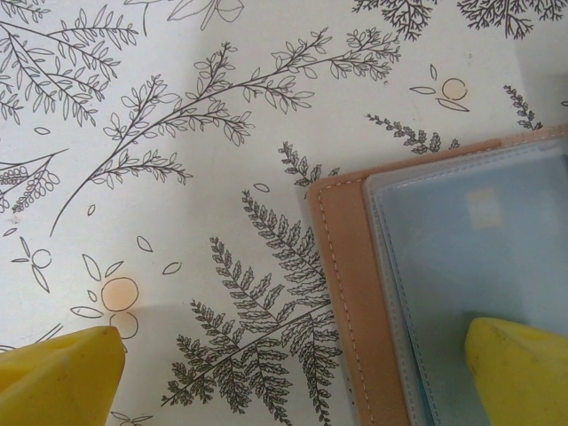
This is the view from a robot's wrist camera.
sensor-to-point at (x=153, y=236) distance (mm):
113
the card holder at pixel (x=444, y=266) distance to camera (mm):
102
estimated depth of the point at (x=194, y=398) (mm):
108
the point at (x=296, y=218) distance from lens (mm):
109
the point at (x=248, y=84) range from camera (mm):
114
